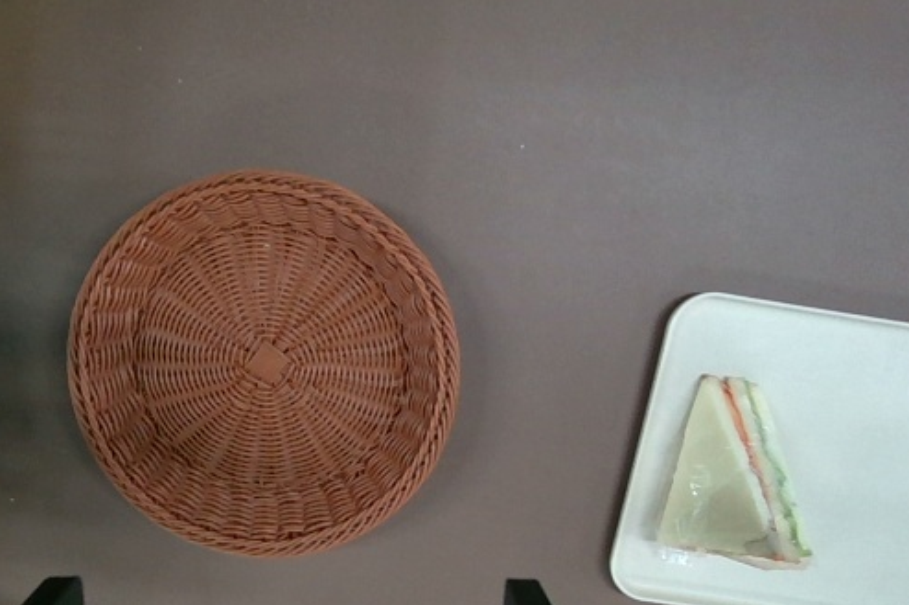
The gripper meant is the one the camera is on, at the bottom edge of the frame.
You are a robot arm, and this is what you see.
Input: How far is the basket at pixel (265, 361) beyond where the jaws currently end, along the gripper axis?
[A] 29 centimeters
[B] 20 centimeters
[C] 41 centimeters
Output: C
Input: How far do I shift left or right to line up with the basket?
[A] left by 6 centimeters
[B] right by 6 centimeters
Output: A
